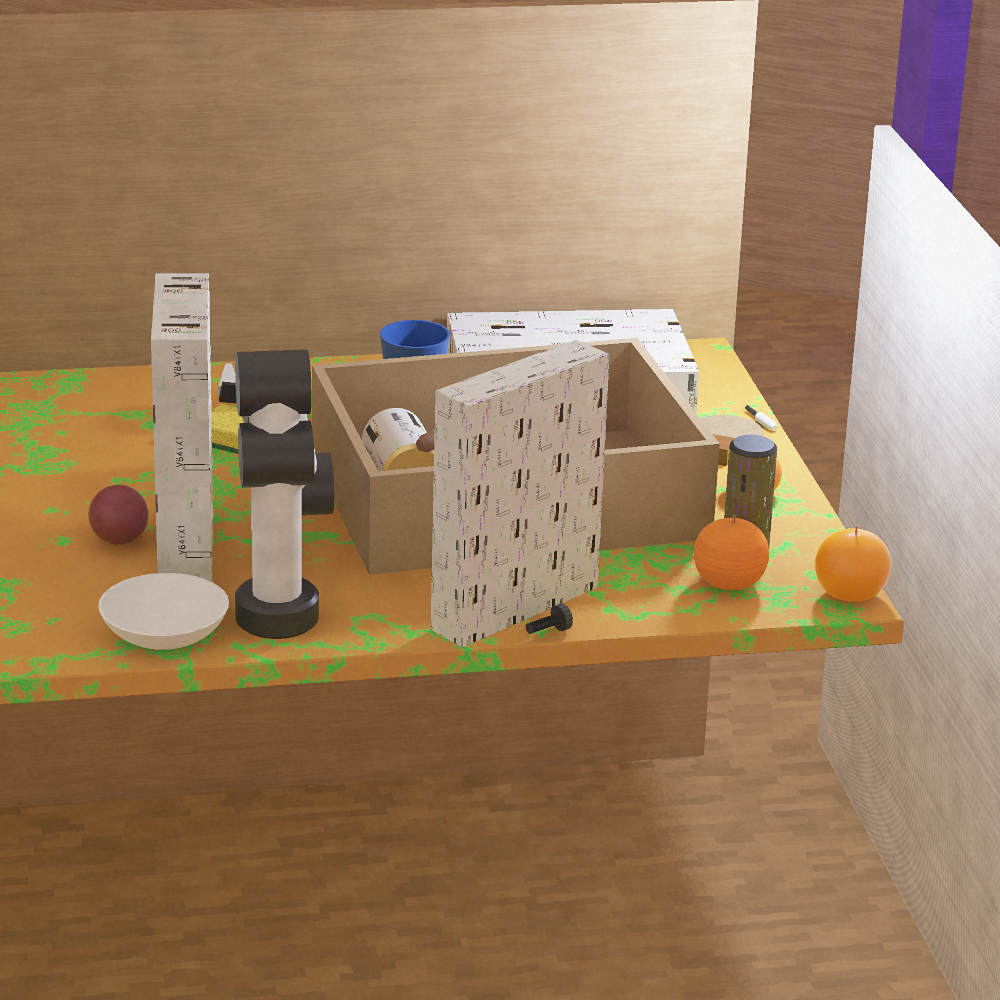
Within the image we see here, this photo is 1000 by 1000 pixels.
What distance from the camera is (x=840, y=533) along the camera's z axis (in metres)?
3.09

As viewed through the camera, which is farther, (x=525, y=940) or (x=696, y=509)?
(x=525, y=940)

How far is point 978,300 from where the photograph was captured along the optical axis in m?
3.32

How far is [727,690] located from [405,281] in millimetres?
924

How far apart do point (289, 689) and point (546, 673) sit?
0.36m

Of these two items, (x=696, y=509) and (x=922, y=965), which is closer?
(x=696, y=509)

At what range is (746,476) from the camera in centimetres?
313.8

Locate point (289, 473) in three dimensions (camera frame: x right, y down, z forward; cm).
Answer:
(-21.6, -2.7, 292.2)

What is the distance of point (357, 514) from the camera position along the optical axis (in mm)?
3161

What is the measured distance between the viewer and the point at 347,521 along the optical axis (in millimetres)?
3219

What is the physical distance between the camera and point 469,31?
3488 millimetres

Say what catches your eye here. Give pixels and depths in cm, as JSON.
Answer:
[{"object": "bolt", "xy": [555, 619], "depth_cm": 301.8}]

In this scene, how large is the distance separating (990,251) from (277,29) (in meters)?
0.90

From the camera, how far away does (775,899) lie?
3725mm

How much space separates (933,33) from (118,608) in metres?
2.42

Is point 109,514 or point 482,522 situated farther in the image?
point 109,514

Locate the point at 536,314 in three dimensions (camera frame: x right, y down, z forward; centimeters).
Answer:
(4.7, -23.8, 364.7)

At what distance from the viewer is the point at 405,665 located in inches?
117.57
